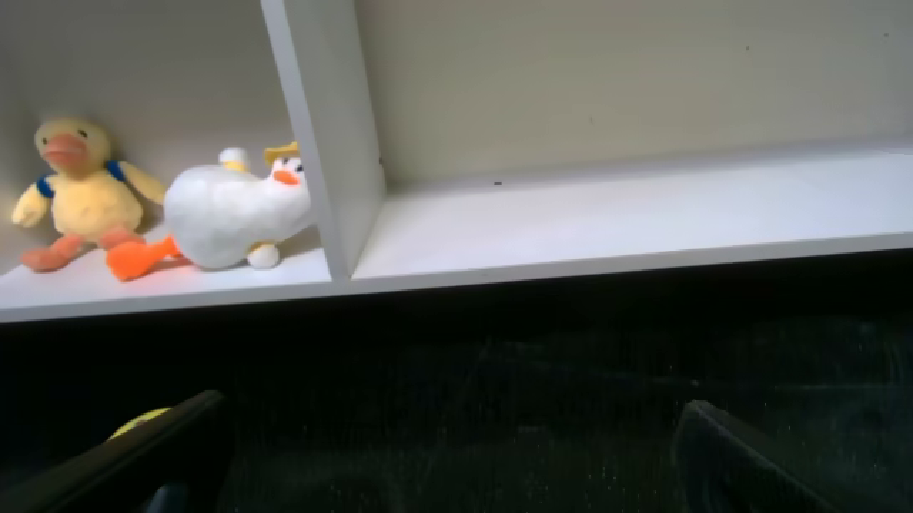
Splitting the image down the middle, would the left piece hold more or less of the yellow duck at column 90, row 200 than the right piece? more
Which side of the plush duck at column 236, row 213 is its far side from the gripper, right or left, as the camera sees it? left
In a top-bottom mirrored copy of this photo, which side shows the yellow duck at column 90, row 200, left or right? left
